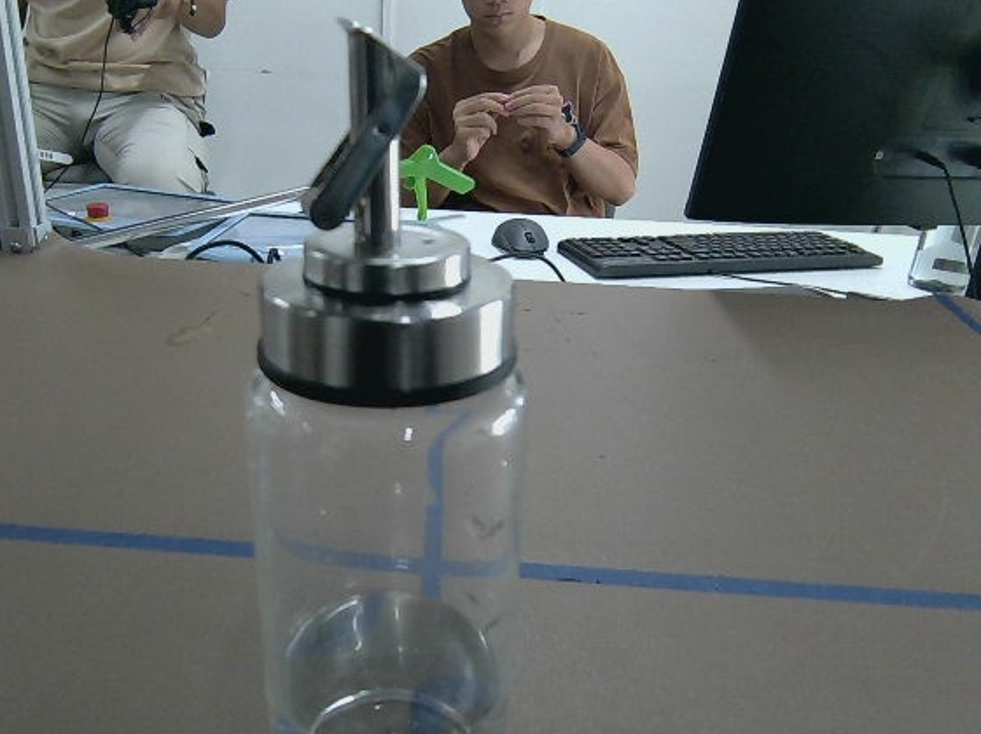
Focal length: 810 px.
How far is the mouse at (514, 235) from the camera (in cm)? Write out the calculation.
Actual size ~ 7.5 cm
Endpoints: (493, 235), (546, 235)
Size in the image = 546 - 493 = 53 px
Distance = focal length * actual size / size in the image = 810 * 7.5 / 53 = 114.6 cm
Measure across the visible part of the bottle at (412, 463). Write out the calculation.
Actual size ~ 5.3 cm
Endpoints: (252, 463), (520, 463)
Size in the image = 520 - 252 = 268 px
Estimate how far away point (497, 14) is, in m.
1.483
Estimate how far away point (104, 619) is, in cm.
30.3
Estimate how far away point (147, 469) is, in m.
0.401
